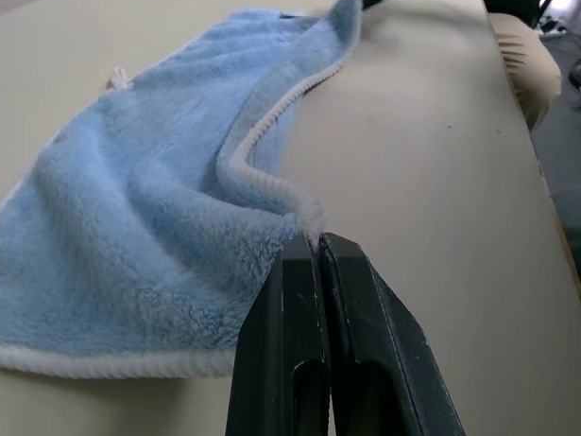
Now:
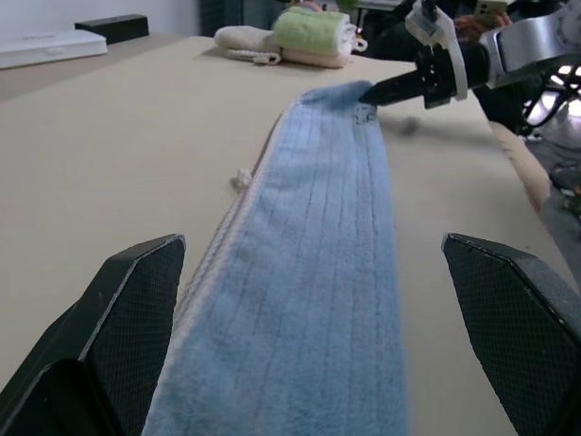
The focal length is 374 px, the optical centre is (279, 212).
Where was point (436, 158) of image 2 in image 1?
[423, 52]
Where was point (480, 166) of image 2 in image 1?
[467, 58]
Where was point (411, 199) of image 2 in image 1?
[390, 93]
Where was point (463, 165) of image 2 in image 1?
[449, 57]
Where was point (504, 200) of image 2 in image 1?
[485, 90]
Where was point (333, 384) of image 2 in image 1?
hidden
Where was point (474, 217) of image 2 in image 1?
[451, 107]
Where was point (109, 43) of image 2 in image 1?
out of view
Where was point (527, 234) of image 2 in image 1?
[501, 120]
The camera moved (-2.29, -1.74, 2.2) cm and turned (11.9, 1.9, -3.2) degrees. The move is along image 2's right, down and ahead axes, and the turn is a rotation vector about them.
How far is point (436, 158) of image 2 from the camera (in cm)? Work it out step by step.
Same point in image 1: (423, 52)
Lens distortion: small
With the camera's turn undone = (423, 52) rotated by (-11.9, -1.9, 3.2) degrees = (407, 146)
Parallax in x = 407 - 436 = -29 px
Pixels from centre = 407 - 279 = 128 px
Depth = (focal length × move right - pixels from centre × move ahead) / parallax = (374 × (-2.29) - 128 × 2.2) / (-29) = (-856.46 - 281.6) / (-29) = -1138.06 / (-29) = 39.2 cm
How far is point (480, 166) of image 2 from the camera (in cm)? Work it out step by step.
Same point in image 1: (467, 58)
Lens distortion: small
With the camera's turn undone = (467, 58) rotated by (-11.9, -1.9, 3.2) degrees = (447, 154)
Parallax in x = 447 - 480 = -33 px
Pixels from centre = 447 - 279 = 168 px
Depth = (focal length × move right - pixels from centre × move ahead) / parallax = (374 × (-2.29) - 168 × 2.2) / (-33) = (-856.46 - 369.6) / (-33) = -1226.06 / (-33) = 37.2 cm
